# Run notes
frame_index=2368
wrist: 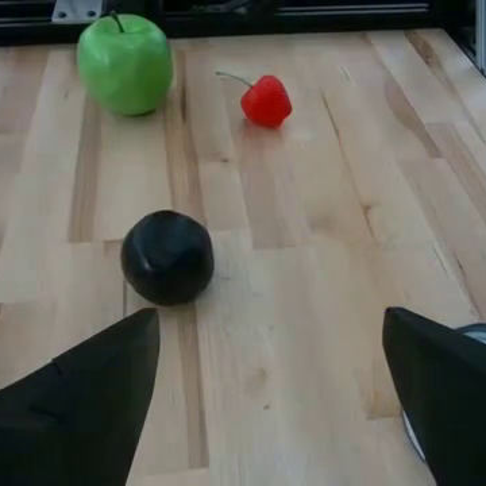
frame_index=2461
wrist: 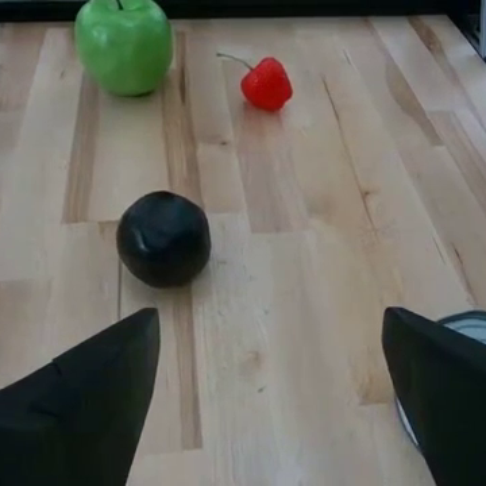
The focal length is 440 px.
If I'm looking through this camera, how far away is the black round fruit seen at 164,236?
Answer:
Roughly 245 mm from the viewpoint.
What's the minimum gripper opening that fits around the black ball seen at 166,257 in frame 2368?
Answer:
Around 55 mm, I'd say.
